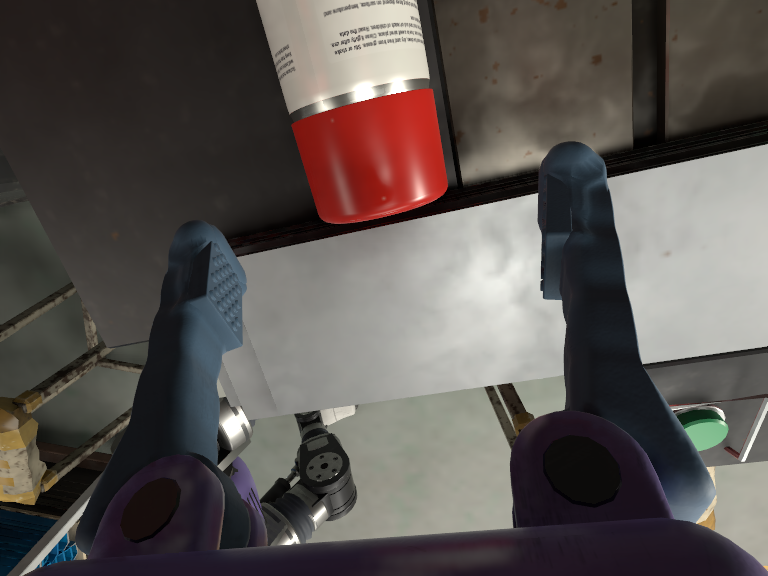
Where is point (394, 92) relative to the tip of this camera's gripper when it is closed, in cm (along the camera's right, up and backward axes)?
(0.6, 5.3, -2.2)

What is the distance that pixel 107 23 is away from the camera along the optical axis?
8.20 inches

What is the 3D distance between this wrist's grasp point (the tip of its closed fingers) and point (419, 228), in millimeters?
65

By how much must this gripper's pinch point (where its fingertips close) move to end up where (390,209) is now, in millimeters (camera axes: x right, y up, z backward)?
(5, 10, -33)

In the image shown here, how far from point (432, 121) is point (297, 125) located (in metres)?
0.06

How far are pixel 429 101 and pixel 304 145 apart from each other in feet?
0.18

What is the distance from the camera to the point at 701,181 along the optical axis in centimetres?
17.7

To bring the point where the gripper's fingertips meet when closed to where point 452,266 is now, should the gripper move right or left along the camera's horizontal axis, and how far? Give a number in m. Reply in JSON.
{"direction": "right", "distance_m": 0.036}

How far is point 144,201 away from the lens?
0.793 feet

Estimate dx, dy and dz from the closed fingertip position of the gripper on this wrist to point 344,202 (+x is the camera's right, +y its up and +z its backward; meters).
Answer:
(-0.014, 0.013, -0.035)

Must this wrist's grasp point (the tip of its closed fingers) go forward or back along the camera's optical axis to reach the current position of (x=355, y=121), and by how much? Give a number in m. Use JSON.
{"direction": "forward", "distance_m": 0.021}

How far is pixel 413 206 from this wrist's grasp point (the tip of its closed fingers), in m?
0.04

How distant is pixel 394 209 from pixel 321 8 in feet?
0.25

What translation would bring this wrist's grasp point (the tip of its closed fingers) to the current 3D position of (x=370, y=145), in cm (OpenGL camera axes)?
(-0.3, 3.3, -2.4)

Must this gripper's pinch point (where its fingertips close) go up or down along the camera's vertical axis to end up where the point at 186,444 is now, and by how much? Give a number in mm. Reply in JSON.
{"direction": "down", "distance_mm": 53}

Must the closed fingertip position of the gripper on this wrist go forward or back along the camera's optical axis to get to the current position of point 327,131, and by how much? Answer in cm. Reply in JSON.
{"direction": "forward", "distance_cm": 2.5}

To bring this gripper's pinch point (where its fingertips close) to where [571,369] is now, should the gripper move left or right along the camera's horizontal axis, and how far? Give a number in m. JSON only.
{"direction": "right", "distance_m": 0.035}

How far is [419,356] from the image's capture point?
0.726 ft

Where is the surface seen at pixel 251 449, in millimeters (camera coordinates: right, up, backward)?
(-476, -580, -1447)

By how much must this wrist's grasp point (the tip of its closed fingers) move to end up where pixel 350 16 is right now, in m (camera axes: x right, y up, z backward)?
(-0.010, 0.074, -0.009)
